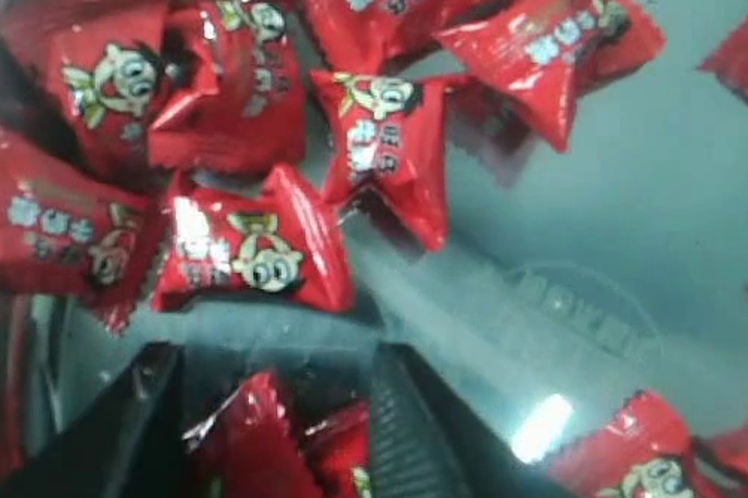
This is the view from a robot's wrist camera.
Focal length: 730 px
The distance between the lens and the red candies at 257,470 is 11.5 cm.
For the fingers to line up with the red candies at 257,470, the hand should shift 0.4 cm to the left.
